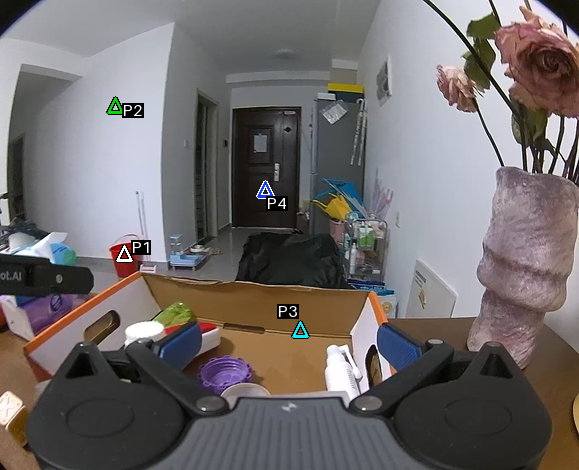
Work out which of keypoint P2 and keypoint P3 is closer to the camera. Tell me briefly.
It's keypoint P3.
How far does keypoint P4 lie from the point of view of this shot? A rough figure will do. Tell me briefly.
I'd say 14 ft.
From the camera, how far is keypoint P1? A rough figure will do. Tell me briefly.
Its depth is about 7 ft.
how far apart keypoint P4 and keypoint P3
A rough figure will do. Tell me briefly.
The distance is about 14 ft.
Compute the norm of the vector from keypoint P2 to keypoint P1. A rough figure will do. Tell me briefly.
That's roughly 5 ft.
